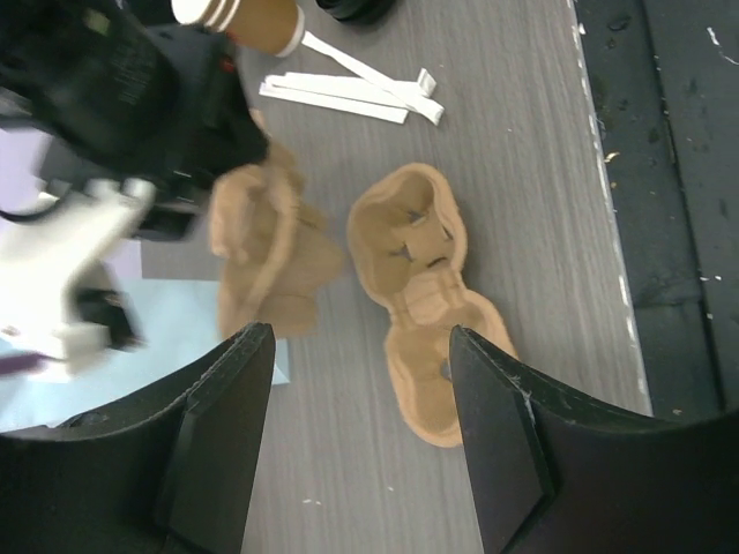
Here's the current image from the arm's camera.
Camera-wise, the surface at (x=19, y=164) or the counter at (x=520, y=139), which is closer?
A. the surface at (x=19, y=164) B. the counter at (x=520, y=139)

B

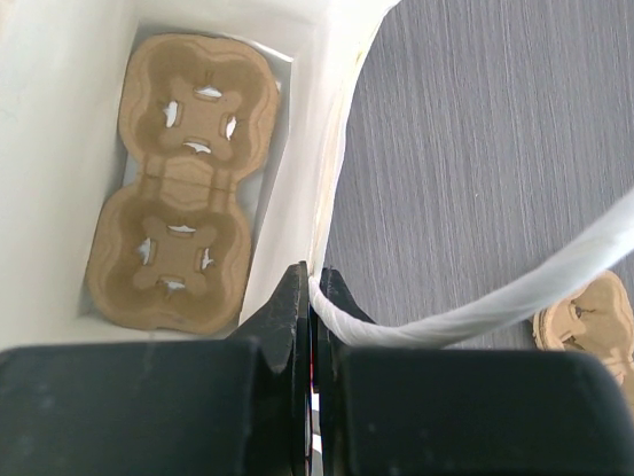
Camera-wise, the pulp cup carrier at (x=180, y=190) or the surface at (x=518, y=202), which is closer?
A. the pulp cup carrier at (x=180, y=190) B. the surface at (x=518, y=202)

A

